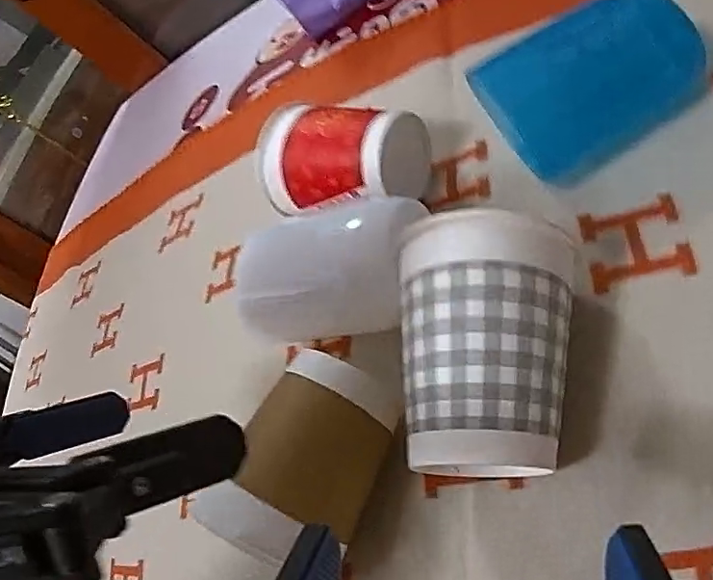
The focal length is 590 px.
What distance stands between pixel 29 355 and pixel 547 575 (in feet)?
2.117

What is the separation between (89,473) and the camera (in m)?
0.129

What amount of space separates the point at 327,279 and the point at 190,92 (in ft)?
1.686

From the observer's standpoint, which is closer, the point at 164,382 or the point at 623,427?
the point at 623,427

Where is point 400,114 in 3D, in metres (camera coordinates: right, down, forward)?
(0.020, -0.093, 0.301)

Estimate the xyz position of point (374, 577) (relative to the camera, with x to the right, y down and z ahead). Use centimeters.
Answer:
(0.5, 12.4, 23.5)

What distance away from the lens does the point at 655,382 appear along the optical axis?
20.1 centimetres

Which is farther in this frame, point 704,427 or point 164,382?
point 164,382

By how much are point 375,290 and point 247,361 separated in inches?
5.16

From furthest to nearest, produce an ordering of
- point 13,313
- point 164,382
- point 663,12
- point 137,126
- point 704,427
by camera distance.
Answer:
point 13,313 → point 137,126 → point 164,382 → point 663,12 → point 704,427

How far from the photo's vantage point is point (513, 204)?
287mm

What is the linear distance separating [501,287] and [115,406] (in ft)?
0.568

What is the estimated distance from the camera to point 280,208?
0.343 meters

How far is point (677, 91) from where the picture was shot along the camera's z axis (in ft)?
0.780

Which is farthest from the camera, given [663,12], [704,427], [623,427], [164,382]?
[164,382]

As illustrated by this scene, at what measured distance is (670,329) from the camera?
20.7 cm

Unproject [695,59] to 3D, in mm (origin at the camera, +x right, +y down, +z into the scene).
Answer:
(149, -114, 226)

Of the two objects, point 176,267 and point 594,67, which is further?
point 176,267

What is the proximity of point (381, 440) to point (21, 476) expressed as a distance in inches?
5.85

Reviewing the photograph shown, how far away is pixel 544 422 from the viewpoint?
185 millimetres

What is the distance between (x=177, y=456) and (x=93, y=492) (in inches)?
1.17

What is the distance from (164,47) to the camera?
2.687 ft

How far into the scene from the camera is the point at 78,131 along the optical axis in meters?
1.654
